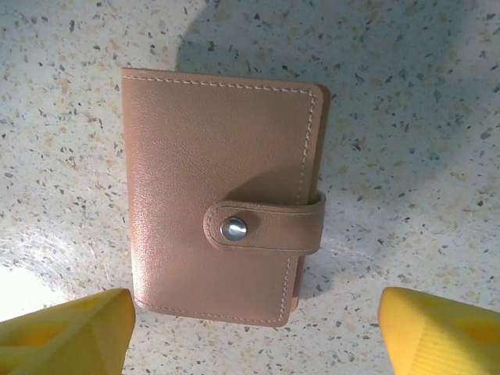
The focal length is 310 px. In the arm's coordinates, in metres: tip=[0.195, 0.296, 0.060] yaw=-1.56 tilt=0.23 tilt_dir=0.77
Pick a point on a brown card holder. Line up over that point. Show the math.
Brown card holder: pixel (223, 150)
Spot straight below the gripper: (266, 257)
Gap right in the picture: about -0.016 m
Gap up in the picture: about 0.043 m
Picture right, in the arm's axes = (cos(yaw), sin(yaw)) = (cos(-1.56), sin(-1.56)) = (0.011, -1.000)
Picture up, in the arm's axes = (-sin(yaw), cos(yaw)) = (1.000, 0.011)
Move = gap right * picture right + gap up * picture up = -0.016 * (0.011, -1.000) + 0.043 * (1.000, 0.011) = (0.043, 0.016) m
Target = tip + move = (0.195, 0.296) + (0.043, 0.016) = (0.238, 0.312) m
Length of the move = sqrt(0.043^2 + 0.016^2) = 0.046 m
Lined up before the move (within 0.02 m)? 0.046 >= 0.02, so no
